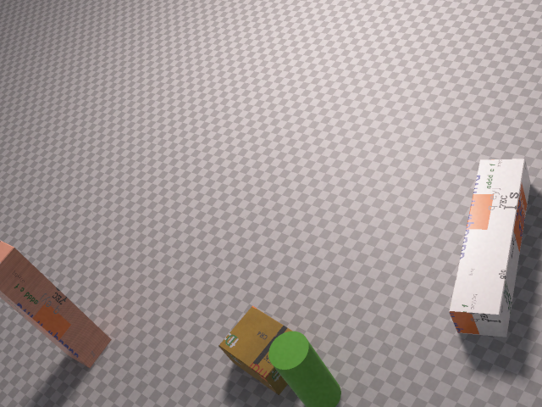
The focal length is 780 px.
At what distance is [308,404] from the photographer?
716 mm

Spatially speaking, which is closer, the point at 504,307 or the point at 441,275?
the point at 504,307

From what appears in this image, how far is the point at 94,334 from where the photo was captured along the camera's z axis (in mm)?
866

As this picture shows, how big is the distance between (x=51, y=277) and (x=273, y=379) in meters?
0.387

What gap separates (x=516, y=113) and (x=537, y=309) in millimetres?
256

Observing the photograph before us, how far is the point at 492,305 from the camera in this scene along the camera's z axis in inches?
26.93

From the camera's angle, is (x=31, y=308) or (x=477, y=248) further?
(x=31, y=308)

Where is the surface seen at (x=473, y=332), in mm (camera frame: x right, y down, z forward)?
(187, 119, 714)

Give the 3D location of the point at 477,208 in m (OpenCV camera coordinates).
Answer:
(0.202, 0.005, 0.757)

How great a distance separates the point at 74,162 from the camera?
44.75 inches

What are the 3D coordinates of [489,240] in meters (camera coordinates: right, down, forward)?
(0.205, 0.035, 0.728)

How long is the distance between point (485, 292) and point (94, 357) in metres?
0.439

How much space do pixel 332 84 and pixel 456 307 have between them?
0.420 metres

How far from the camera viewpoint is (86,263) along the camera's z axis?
987 mm

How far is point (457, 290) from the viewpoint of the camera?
0.707m

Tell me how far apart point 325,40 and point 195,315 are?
449mm

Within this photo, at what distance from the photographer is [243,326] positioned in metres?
0.781

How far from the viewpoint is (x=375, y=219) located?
0.850 meters

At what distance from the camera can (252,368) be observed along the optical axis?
74.4 cm

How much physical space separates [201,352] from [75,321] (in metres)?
0.141
